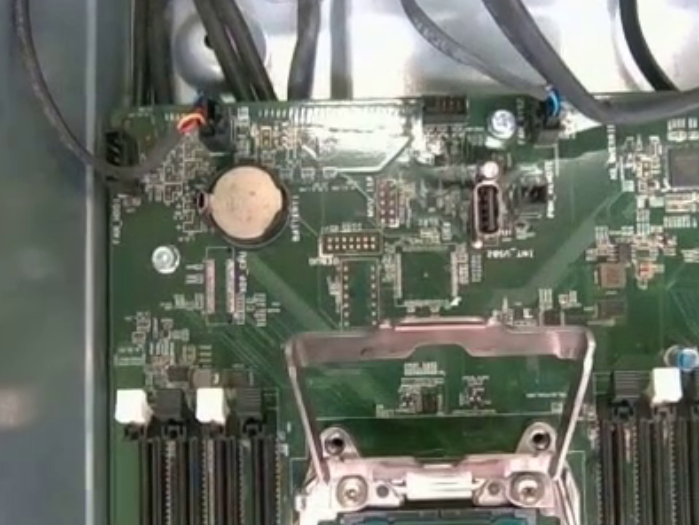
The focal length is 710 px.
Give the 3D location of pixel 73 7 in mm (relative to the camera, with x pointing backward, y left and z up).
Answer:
(-196, 71, 66)

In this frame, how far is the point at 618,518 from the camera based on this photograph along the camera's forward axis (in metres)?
0.18

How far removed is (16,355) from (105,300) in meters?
0.04

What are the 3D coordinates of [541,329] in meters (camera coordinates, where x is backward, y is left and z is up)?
(-0.188, -0.053, -0.018)

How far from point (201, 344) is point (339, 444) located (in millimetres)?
47

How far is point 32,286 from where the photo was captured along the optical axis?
17.0 cm

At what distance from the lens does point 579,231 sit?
0.630ft

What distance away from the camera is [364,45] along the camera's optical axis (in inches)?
8.68

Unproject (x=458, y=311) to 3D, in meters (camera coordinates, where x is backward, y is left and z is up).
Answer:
(-0.192, -0.030, -0.013)

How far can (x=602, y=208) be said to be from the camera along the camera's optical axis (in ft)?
0.63

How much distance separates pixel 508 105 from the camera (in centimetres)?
20.0

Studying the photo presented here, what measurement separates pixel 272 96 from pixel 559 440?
0.13 meters

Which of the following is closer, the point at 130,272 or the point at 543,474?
the point at 543,474

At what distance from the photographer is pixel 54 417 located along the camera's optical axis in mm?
175

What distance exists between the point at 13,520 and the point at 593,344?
147mm

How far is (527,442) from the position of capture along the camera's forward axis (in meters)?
0.18

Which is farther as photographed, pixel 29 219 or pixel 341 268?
pixel 341 268

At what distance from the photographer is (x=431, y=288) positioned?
0.19m

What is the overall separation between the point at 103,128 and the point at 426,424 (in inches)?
4.77

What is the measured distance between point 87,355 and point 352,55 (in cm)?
11.6

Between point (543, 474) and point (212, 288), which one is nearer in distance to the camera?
point (543, 474)
